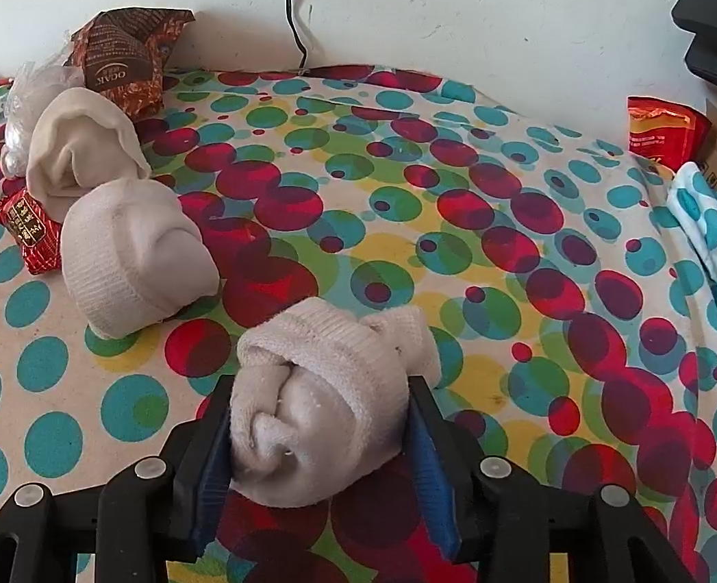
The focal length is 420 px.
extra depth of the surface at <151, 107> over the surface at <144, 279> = 9.2 centimetres
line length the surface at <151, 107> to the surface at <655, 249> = 28.6 centimetres
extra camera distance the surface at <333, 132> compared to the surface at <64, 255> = 11.9 centimetres
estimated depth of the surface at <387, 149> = 22.0 centimetres
